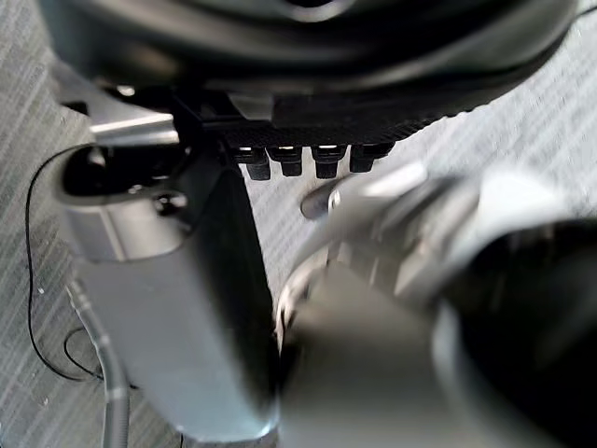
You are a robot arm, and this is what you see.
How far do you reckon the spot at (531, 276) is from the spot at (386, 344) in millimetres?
Somewhere around 42 mm.
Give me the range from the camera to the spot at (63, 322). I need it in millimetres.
It's 657 mm away.
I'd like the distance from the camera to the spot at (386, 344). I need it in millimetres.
It's 75 mm away.
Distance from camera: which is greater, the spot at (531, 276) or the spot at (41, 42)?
My answer is the spot at (41, 42).
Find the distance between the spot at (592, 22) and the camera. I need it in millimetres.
That's 505 mm.
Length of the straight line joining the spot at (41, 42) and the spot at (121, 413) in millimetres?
Approximately 768 mm.
